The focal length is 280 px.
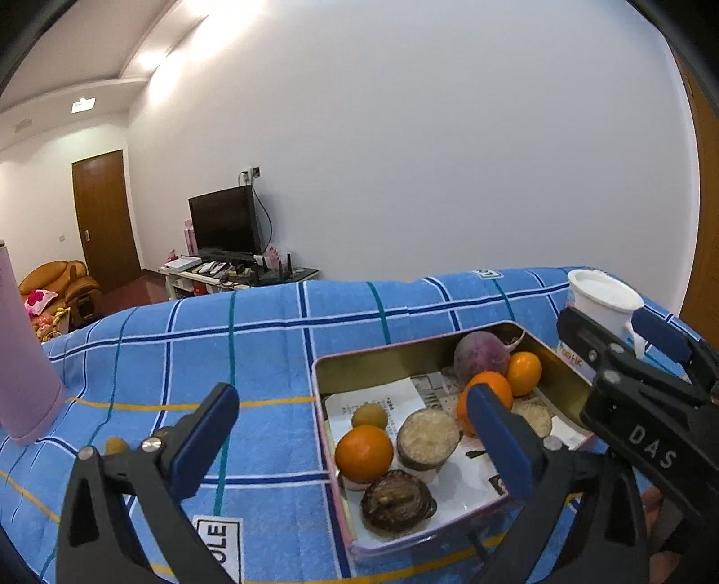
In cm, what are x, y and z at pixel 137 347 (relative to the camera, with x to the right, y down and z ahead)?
(-24.1, 4.5, 23.7)

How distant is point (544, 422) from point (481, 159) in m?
1.089

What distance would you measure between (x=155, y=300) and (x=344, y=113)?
2.751 m

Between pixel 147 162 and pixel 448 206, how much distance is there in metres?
3.359

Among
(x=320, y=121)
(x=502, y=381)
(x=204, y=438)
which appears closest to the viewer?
(x=204, y=438)

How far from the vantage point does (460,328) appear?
27.0cm

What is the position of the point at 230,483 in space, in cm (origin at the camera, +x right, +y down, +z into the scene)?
(-8.5, 12.3, 15.0)

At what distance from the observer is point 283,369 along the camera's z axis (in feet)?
0.814

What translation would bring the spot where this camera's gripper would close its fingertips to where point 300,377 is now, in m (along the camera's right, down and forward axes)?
(-0.048, 0.030, 0.117)

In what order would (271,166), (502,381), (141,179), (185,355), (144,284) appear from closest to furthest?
(502,381) → (185,355) → (271,166) → (141,179) → (144,284)

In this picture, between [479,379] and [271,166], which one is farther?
[271,166]

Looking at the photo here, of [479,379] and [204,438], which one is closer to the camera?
[204,438]

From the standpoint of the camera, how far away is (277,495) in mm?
146

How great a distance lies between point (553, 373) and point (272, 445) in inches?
9.47

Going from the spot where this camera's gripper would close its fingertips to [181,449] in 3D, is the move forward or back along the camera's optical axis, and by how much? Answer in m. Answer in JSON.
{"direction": "back", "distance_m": 0.069}

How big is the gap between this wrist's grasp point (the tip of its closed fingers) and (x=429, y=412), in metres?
0.062

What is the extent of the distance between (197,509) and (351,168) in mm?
1352

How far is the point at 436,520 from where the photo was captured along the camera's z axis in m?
0.123

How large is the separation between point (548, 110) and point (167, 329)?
1309mm

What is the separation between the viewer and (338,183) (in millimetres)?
1277

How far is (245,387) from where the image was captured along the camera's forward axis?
0.766ft

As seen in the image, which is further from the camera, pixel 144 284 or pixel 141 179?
pixel 144 284

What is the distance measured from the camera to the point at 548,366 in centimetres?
19.4

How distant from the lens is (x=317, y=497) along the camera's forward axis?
146 millimetres

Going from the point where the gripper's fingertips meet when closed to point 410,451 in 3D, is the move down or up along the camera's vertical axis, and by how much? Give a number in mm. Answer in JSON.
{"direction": "down", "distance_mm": 50}

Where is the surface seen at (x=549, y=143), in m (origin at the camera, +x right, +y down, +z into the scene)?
(0.763, -0.637, 0.713)

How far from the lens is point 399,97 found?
938 millimetres
